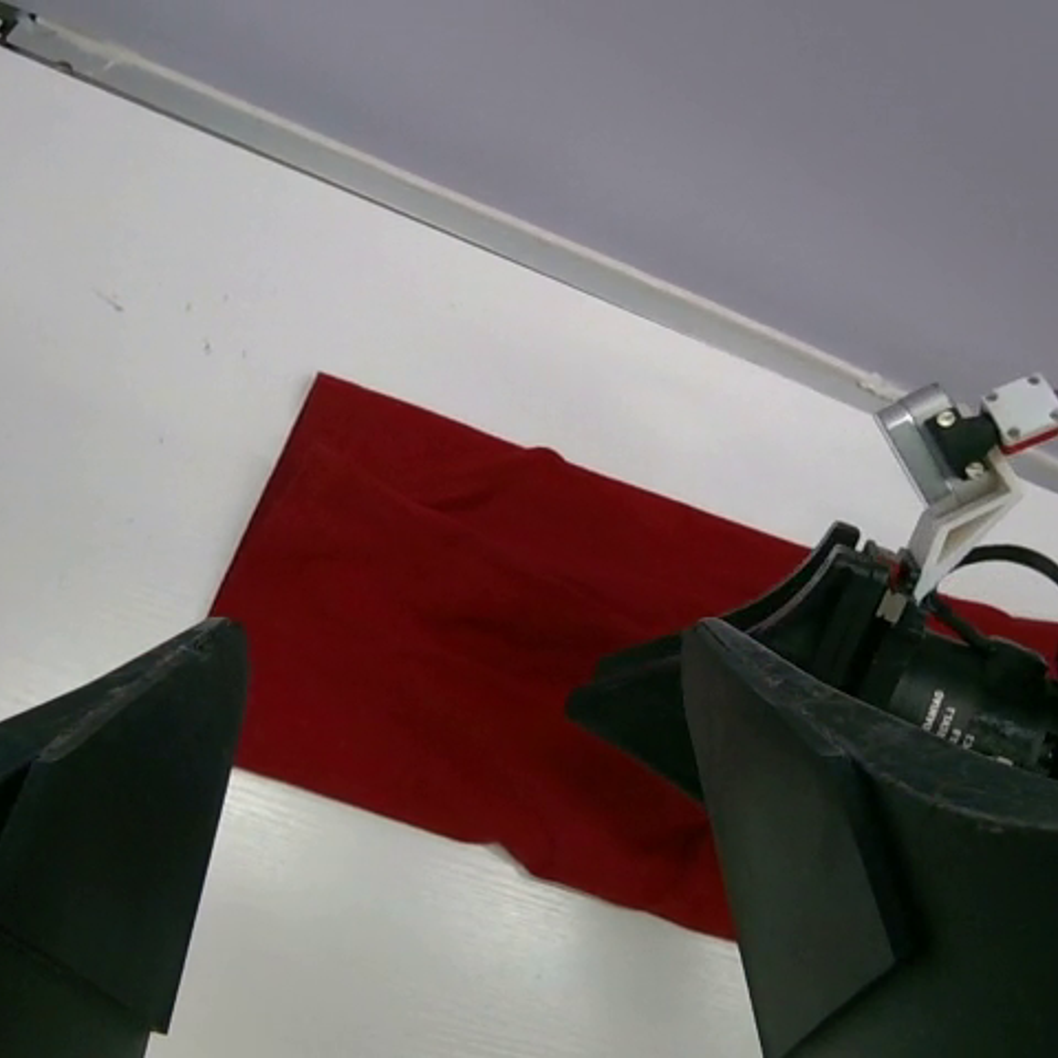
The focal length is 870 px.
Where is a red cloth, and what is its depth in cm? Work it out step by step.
Location: (433, 578)
Opposite edges: (448, 835), (583, 469)
Size in pixels = sqrt((583 - 448)^2 + (835 - 469)^2) = 390 px
Physical size: about 21.3 cm
Distance from the camera = focal length * physical size / size in pixels = 870 * 21.3 / 390 = 47.5 cm
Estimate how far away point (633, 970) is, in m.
0.414
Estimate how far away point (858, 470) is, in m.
0.561
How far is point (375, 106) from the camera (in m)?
0.503
